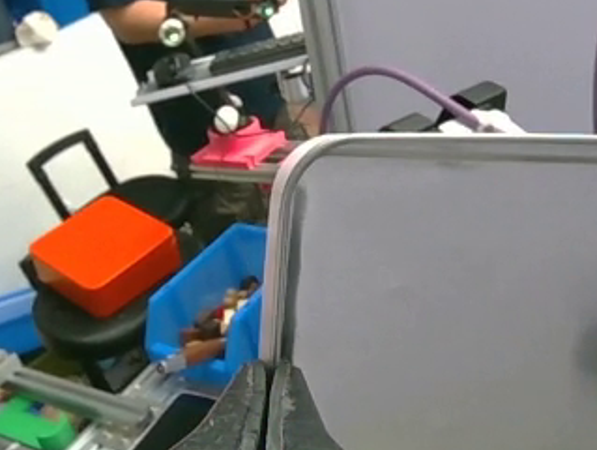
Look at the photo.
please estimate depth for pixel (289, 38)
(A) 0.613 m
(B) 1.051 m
(B) 1.051 m
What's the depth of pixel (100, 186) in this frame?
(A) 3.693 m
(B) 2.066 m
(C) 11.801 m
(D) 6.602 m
(B) 2.066 m
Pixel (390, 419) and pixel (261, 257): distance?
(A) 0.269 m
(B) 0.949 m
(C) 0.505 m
(B) 0.949 m
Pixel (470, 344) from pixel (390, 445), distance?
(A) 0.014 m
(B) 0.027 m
(B) 0.027 m
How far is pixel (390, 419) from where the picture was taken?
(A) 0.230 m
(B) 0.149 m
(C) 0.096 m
(B) 0.149 m
